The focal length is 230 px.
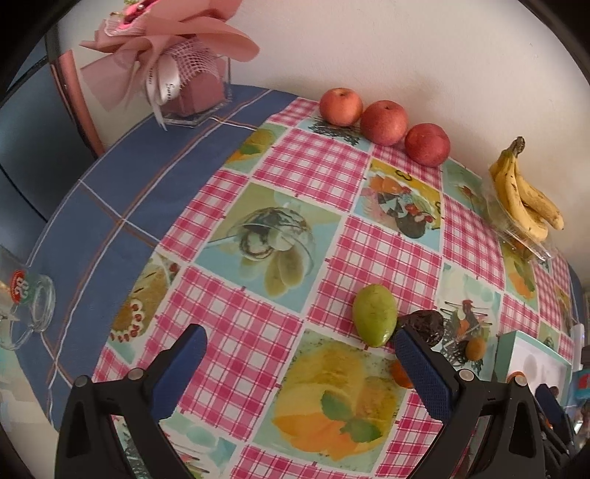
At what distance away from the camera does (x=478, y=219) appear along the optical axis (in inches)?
10.79

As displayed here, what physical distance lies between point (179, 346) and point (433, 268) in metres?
0.249

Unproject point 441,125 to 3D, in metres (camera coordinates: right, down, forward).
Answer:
(0.262, -0.246, 0.300)

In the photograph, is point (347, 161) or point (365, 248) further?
point (347, 161)

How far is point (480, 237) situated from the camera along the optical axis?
25.2 cm

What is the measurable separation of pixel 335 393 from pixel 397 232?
0.594 ft

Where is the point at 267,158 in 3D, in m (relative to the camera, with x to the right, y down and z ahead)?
(-0.041, -0.131, 0.272)

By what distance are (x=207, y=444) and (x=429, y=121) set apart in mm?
550

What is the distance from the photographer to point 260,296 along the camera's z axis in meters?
0.199

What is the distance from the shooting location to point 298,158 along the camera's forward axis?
0.274m

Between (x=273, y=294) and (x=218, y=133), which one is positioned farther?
(x=218, y=133)

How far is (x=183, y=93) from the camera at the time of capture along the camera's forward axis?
251 millimetres

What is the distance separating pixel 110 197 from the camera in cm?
23.5

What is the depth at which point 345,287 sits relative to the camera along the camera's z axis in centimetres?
21.0

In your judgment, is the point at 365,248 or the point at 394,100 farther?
the point at 394,100

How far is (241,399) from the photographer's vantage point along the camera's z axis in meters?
0.159

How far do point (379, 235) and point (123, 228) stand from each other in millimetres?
305
